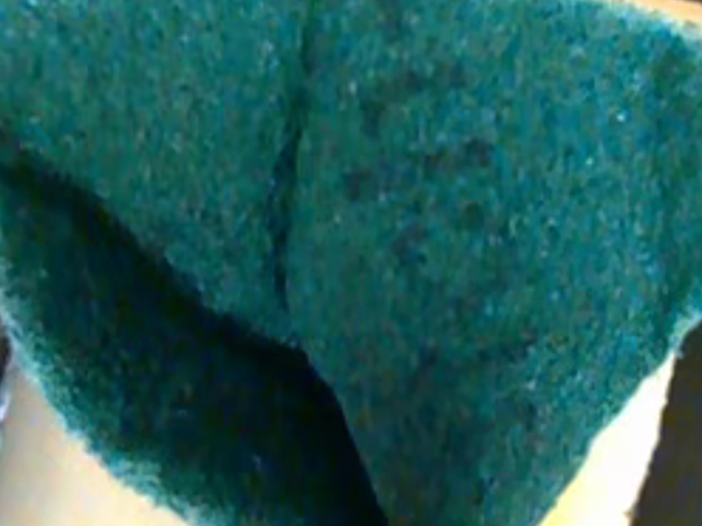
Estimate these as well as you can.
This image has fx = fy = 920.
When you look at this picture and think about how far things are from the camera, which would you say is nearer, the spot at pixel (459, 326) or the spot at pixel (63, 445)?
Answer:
The spot at pixel (459, 326) is closer to the camera.
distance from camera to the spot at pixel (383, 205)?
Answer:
I'd say 0.076 meters.
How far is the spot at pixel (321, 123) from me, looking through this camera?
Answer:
Somewhere near 0.078 meters.
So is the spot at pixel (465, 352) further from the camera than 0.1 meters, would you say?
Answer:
No
